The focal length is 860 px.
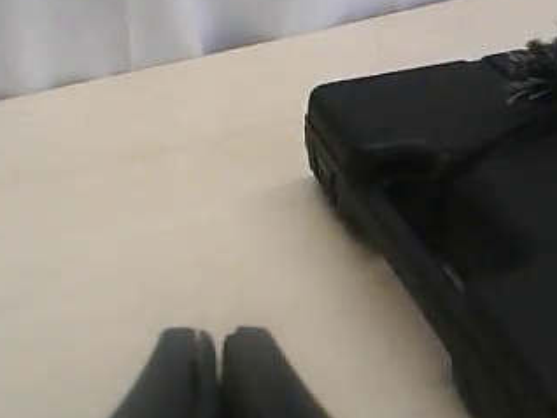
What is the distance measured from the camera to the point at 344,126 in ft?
1.56

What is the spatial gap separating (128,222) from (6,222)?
76mm

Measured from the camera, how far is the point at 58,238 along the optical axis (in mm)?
497

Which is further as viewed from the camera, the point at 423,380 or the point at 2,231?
the point at 2,231

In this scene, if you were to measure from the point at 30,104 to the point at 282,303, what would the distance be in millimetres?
314

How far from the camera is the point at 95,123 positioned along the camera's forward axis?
0.62 m

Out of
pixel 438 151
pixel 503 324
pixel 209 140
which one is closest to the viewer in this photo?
pixel 503 324

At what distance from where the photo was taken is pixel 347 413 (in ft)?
1.23

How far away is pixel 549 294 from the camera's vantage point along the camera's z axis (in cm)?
35.2

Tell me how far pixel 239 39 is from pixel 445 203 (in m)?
0.34

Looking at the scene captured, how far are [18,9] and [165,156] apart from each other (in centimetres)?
17.2

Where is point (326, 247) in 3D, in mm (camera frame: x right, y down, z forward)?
(26, 21, 478)

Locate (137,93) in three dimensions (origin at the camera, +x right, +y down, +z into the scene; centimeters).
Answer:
(-10.9, -8.9, 65.9)

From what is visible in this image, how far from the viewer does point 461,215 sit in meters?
0.42

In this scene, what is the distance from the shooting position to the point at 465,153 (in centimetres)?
44.1

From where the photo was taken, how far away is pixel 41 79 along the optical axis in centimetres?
66.5

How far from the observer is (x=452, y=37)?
2.333ft

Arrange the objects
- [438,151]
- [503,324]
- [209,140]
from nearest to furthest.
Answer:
[503,324] < [438,151] < [209,140]

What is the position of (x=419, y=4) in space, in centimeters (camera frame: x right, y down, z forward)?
(12.5, -18.3, 77.8)

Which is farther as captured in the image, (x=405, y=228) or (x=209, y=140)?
(x=209, y=140)

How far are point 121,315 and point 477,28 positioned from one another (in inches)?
16.91

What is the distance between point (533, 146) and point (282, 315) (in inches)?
5.92
